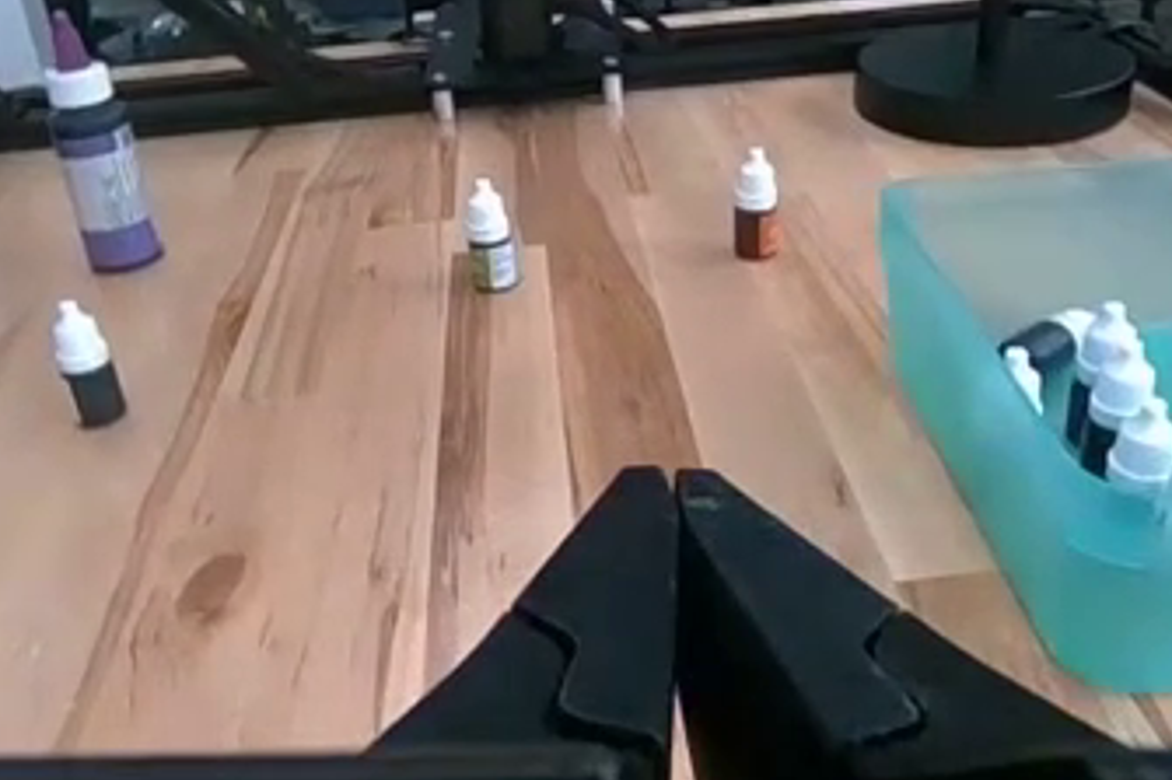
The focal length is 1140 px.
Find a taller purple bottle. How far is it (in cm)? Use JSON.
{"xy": [99, 159], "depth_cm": 52.5}
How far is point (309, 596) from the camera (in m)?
0.334
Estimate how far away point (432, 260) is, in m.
0.536
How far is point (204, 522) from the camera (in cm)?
36.9
